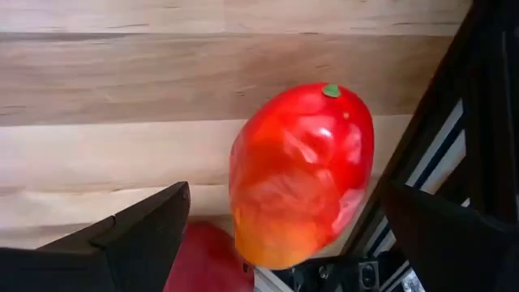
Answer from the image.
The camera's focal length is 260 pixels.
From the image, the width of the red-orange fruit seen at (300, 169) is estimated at 6.0 cm.
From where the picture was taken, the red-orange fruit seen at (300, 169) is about 10.0 cm away.
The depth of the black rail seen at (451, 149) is 14.5 cm.
